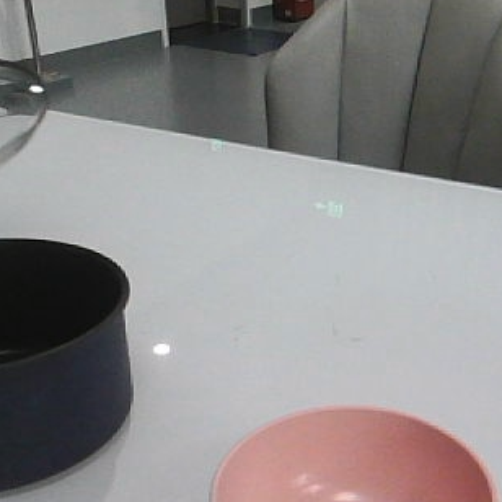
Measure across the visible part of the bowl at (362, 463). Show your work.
Real size ≈ 13.4 cm
Edge pixels: (211, 493), (492, 482)
Size in the image = √((492 - 211)² + (493 - 482)²) = 281 px
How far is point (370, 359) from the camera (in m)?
0.592
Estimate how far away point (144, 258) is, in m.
0.727
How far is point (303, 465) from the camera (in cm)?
42.4
